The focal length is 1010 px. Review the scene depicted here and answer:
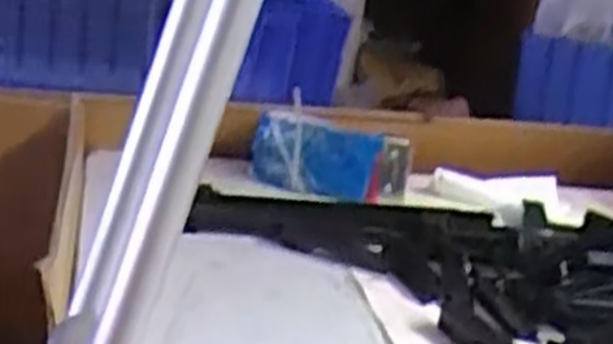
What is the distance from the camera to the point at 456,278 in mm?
834

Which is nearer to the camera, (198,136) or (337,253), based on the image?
(198,136)

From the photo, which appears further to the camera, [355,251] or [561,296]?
[355,251]

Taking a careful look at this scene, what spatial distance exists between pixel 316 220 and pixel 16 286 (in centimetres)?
33.2

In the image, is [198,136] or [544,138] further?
[544,138]

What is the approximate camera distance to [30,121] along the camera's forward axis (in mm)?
920

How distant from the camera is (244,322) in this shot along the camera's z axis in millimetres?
722

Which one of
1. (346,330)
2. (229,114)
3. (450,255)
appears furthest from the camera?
(229,114)

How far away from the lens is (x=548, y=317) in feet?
2.490

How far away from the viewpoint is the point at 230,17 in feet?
1.183

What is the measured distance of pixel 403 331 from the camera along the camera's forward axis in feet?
2.477

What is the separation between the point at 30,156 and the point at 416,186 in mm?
421

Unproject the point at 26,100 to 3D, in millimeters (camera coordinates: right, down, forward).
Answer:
(-267, -68, 962)

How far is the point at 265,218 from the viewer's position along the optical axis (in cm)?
90.4

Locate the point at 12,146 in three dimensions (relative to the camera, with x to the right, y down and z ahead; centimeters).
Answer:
(-26.9, -2.4, 92.3)

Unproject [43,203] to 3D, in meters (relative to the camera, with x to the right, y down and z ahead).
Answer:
(-0.252, 0.030, 0.970)

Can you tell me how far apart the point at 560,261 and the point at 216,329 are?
290 millimetres

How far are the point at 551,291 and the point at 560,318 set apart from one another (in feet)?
0.114

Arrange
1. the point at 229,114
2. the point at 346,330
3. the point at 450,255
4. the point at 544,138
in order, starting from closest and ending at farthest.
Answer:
the point at 346,330 → the point at 450,255 → the point at 229,114 → the point at 544,138

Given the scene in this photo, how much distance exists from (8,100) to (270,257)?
29.4 centimetres

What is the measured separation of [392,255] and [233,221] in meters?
0.146

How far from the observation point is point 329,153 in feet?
3.343

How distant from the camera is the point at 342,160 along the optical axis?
101.5cm
